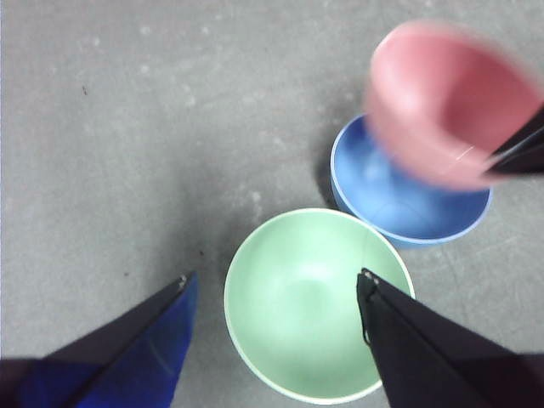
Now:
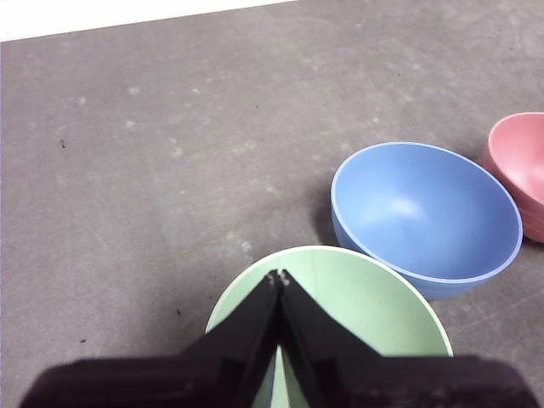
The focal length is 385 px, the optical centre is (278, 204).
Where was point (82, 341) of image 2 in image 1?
[126, 274]
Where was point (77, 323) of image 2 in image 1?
[120, 260]
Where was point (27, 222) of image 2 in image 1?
[65, 170]
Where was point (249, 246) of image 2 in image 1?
[258, 197]
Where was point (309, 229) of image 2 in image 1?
[311, 181]
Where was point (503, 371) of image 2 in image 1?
on the gripper
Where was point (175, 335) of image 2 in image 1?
[199, 271]
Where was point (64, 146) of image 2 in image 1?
[86, 93]
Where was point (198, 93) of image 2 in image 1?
[208, 33]
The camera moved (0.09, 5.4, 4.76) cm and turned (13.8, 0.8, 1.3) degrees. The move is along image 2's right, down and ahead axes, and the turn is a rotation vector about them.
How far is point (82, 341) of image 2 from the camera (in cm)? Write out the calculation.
Same point in image 1: (126, 274)
Lens distortion: small
Corrected for the turn = (126, 274) rotated by (-13.8, -0.8, -1.3) degrees = (110, 381)
Shift in y = 381 − 341 = 40 px
Pixels from centre = 381 − 204 = 177 px
Depth = (focal length × move down − pixels from centre × move ahead) ÷ shift = (385 × 5.4 − 177 × 4.76) ÷ 40 = (2079 − 842.52) ÷ 40 = 1236.48 ÷ 40 = 30.9 cm
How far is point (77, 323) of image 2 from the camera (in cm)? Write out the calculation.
Same point in image 1: (120, 260)
Lens distortion: small
Corrected for the turn = (120, 260) rotated by (-13.8, -0.8, -1.3) degrees = (105, 365)
Shift in y = 365 − 323 = 42 px
Pixels from centre = 365 − 204 = 161 px
Depth = (focal length × move down − pixels from centre × move ahead) ÷ shift = (385 × 5.4 − 161 × 4.76) ÷ 42 = (2079 − 766.36) ÷ 42 = 1312.64 ÷ 42 = 31.3 cm
